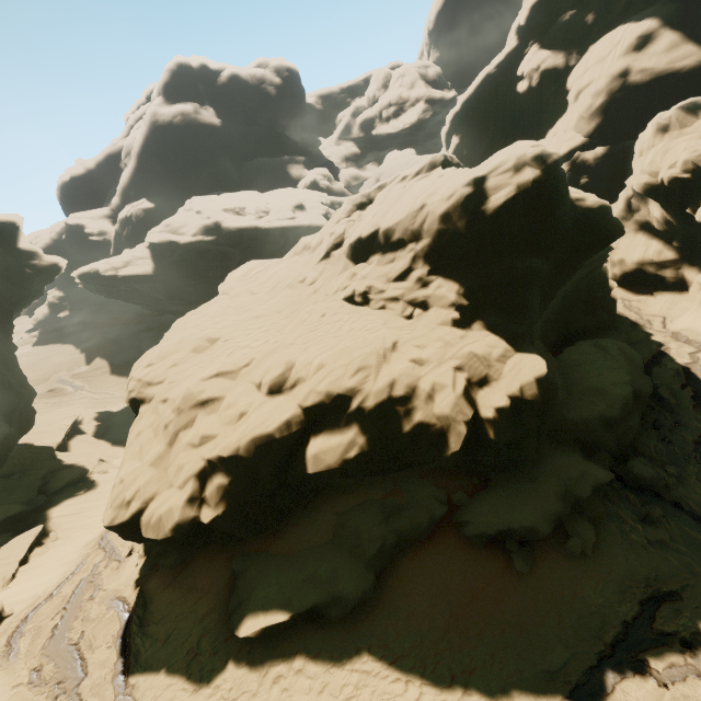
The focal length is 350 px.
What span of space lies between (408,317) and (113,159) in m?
95.6

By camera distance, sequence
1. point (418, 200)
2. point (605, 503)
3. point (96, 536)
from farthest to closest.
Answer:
point (96, 536) → point (418, 200) → point (605, 503)

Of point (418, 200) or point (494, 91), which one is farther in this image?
point (494, 91)

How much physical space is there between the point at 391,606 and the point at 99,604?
1212 cm

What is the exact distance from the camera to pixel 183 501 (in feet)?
37.4

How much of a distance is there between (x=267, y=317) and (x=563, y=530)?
14.9 meters

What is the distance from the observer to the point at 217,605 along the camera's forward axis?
11.4 meters

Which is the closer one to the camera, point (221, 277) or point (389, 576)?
point (389, 576)

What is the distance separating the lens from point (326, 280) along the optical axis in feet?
60.2

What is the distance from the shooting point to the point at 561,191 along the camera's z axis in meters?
11.8

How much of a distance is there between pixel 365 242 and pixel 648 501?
48.0ft

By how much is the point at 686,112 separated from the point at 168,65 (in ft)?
304

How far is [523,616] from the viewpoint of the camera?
31.7 feet

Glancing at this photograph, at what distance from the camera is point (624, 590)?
9656 mm

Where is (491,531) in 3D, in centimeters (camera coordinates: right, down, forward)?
(432, 556, 1076)

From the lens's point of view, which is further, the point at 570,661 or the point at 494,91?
the point at 494,91

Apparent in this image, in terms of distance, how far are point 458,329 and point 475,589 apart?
7.99 m

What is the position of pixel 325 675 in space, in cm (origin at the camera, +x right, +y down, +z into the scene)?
(-66, 864, 933)

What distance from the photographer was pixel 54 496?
81.9 ft

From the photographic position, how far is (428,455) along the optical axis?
1028 cm

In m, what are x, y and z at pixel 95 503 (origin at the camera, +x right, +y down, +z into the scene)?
(-17.90, 10.74, 24.64)

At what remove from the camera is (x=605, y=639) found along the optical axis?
900 cm

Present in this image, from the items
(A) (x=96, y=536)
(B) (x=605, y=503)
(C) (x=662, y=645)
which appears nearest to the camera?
(C) (x=662, y=645)
